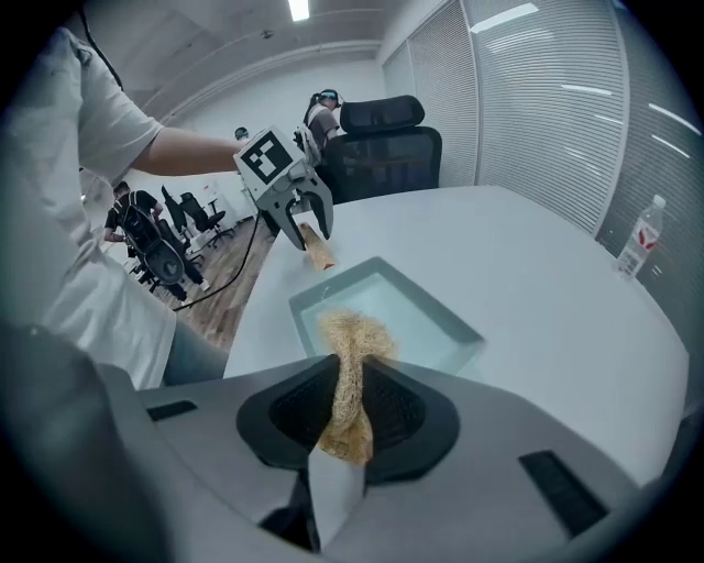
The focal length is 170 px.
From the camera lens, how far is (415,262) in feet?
0.92

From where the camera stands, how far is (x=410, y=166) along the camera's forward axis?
564 millimetres

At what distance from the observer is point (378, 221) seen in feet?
1.37

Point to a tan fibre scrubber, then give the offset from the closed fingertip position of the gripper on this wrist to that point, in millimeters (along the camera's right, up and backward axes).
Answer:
[349, 364], offset (4, -5, 4)

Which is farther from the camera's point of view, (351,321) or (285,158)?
(285,158)

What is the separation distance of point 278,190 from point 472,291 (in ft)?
1.03

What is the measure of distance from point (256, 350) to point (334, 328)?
0.17 m

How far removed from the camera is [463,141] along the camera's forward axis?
97.1 cm

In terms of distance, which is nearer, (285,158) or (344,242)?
(285,158)

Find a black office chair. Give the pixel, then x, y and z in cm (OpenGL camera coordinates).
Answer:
(385,142), at (11.8, 50.2, -51.4)

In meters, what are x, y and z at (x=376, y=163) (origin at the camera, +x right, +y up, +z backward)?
(0.087, 0.432, -0.555)

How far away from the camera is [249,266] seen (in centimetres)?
162.1

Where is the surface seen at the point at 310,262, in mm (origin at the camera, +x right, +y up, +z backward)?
(-88, 31, -335)

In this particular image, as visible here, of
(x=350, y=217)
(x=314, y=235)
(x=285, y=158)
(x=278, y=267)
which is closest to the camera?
(x=285, y=158)

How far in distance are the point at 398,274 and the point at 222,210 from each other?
12.472 ft

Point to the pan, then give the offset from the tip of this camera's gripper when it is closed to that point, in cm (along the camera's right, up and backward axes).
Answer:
[385, 313], offset (4.9, 0.5, -10.7)

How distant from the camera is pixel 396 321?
0.20 m

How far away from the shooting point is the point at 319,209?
0.897 feet

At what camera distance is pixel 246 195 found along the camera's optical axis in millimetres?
2579

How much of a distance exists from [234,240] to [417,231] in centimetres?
286.1
